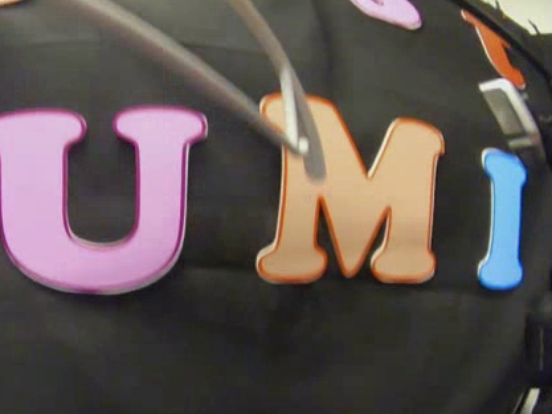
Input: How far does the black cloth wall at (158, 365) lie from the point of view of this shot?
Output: Maybe 51.0 centimeters.
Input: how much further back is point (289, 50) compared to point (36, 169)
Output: The gap is 11.5 centimeters.
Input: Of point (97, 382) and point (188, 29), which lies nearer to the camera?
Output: Looks like point (97, 382).
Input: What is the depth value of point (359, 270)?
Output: It's about 63.8 centimeters away.
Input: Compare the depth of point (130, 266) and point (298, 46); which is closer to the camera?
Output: That would be point (130, 266).
